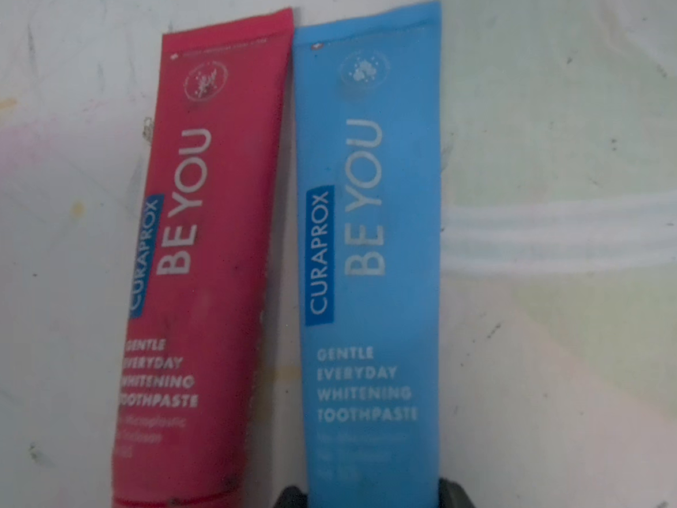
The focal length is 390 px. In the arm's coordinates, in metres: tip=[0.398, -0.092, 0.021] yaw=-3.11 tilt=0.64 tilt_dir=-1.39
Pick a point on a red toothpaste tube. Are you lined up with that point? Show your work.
Red toothpaste tube: pixel (199, 271)
Going straight down, the gripper lands at: (371, 488)
Gap right in the image ≈ -0.042 m
Gap up in the image ≈ 0.049 m
Image right, in the arm's axes = (cos(yaw), sin(yaw)) = (cos(-3.11), sin(-3.11)) = (-1.000, -0.032)
Image up, in the arm's axes = (-sin(yaw), cos(yaw)) = (0.032, -1.000)
Move = gap right × image right + gap up × image up = -0.042 × (-1.000, -0.032) + 0.049 × (0.032, -1.000) = (0.044, -0.048) m
Target = tip + move = (0.398, -0.092) + (0.044, -0.048) = (0.442, -0.140) m
Length of the move = √(0.044² + (-0.048)²) = 0.065 m
Lined up (within 0.02 m)? 0.065 ≥ 0.02, so no
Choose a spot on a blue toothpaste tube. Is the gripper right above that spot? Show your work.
Blue toothpaste tube: pixel (368, 271)
Going straight down, the gripper lands at: (371, 488)
Gap right in the image ≈ 0.002 m
Gap up in the image ≈ 0.048 m
Image right, in the arm's axes = (cos(yaw), sin(yaw)) = (cos(-3.11), sin(-3.11)) = (-1.000, -0.032)
Image up, in the arm's axes = (-sin(yaw), cos(yaw)) = (0.032, -1.000)
Move = gap right × image right + gap up × image up = 0.002 × (-1.000, -0.032) + 0.048 × (0.032, -1.000) = (0.000, -0.048) m
Target = tip + move = (0.398, -0.092) + (0.000, -0.048) = (0.398, -0.140) m
Length of the move = √(0.000² + (-0.048)²) = 0.048 m
Lined up (within 0.02 m)? 0.048 ≥ 0.02, so no
